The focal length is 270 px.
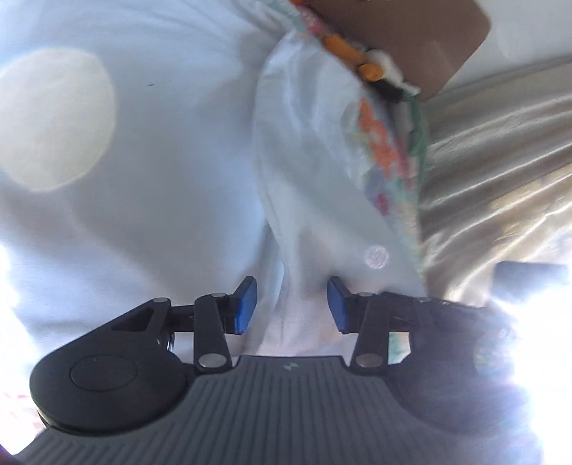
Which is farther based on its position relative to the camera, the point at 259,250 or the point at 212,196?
the point at 259,250

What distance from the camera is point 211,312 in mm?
85

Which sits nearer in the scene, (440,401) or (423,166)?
(440,401)

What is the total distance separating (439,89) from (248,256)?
798 mm

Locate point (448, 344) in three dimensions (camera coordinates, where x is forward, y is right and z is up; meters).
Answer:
(0.062, 0.047, -0.036)

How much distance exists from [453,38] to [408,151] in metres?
0.363

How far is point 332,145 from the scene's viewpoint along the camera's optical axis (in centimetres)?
34.7

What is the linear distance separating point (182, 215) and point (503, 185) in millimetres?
1038

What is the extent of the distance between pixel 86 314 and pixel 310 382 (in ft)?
0.442

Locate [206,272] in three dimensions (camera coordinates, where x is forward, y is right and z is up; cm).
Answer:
(18.3, -5.9, -3.7)

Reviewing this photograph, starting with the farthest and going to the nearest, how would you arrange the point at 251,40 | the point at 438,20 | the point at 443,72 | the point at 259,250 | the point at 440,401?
the point at 443,72 → the point at 438,20 → the point at 251,40 → the point at 259,250 → the point at 440,401

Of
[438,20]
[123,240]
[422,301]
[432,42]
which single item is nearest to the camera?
[422,301]

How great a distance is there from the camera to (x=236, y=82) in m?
0.244

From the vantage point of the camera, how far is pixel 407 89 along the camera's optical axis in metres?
0.647

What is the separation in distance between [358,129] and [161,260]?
45.0 centimetres

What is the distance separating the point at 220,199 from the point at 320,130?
18.7 centimetres

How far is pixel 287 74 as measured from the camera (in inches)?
11.13

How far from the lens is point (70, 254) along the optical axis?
0.373 ft

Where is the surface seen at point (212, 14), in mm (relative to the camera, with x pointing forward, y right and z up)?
(228, -88, 236)

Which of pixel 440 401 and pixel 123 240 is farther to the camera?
pixel 123 240

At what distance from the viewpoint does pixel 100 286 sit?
124 millimetres

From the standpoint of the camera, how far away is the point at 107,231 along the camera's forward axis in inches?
5.31

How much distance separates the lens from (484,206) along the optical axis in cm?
77.3
